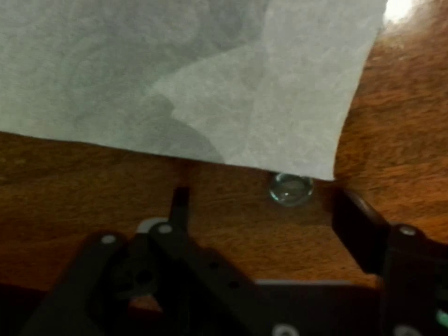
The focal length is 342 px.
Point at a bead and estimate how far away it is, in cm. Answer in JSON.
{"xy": [291, 190], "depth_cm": 16.2}
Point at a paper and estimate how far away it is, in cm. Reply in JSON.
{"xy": [130, 75], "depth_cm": 14.3}
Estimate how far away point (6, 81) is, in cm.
14.7
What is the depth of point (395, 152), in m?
0.153
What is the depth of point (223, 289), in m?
0.084
